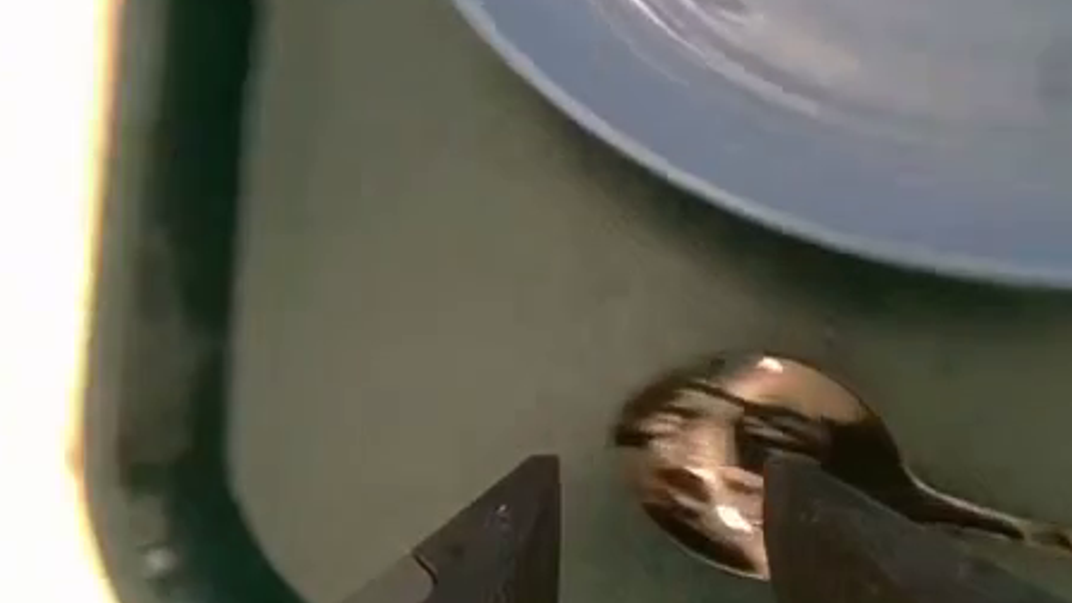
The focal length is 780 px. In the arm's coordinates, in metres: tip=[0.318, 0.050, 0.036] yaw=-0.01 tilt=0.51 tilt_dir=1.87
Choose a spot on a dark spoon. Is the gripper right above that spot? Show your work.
Dark spoon: at (723, 443)
Spot straight below the gripper: (688, 492)
Gap right in the picture ~ 0.008 m
Gap up in the picture ~ 0.009 m
Picture right, in the arm's axes = (cos(yaw), sin(yaw)) = (cos(-0.01), sin(-0.01)) = (1.000, -0.010)
Picture up, in the arm's axes = (-sin(yaw), cos(yaw)) = (0.010, 1.000)
Move = gap right * picture right + gap up * picture up = 0.008 * (1.000, -0.010) + 0.009 * (0.010, 1.000) = (0.008, 0.009) m
Target = tip + move = (0.318, 0.050) + (0.008, 0.009) = (0.326, 0.059) m
Distance to move = sqrt(0.008**2 + 0.009**2) = 0.012 m
Lined up (within 0.02 m)? 0.012 < 0.02, so yes
